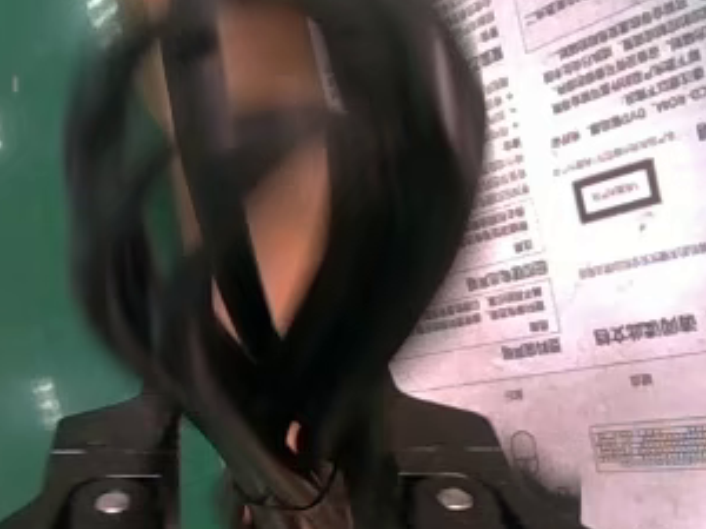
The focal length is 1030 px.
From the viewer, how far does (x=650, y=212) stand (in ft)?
0.792

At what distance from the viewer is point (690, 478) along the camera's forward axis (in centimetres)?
24.0

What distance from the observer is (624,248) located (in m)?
0.246

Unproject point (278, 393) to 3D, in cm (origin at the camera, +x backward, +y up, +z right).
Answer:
(-14.3, -1.8, -1.1)

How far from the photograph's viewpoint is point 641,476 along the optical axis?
0.248m

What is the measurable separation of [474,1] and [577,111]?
0.132 feet

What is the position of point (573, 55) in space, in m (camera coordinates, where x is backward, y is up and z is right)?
(-0.250, 0.048, 0.049)

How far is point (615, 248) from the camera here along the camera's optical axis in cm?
24.7

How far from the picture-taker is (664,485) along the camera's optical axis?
0.245 meters

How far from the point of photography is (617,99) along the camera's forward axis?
0.801ft

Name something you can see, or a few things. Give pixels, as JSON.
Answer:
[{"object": "blurred cable", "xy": [274, 172]}]

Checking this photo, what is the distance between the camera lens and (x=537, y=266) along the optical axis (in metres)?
0.261

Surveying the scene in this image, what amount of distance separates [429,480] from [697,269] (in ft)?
0.426

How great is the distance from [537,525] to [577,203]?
143 millimetres
